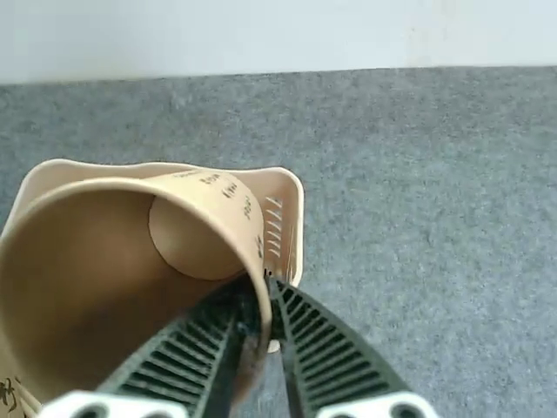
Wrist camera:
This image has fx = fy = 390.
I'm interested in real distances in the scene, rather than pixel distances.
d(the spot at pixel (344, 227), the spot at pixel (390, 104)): 17 cm
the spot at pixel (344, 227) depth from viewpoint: 38 cm
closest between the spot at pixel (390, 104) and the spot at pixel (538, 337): the spot at pixel (538, 337)
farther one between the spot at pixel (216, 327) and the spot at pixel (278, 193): the spot at pixel (278, 193)
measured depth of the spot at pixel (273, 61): 47 cm
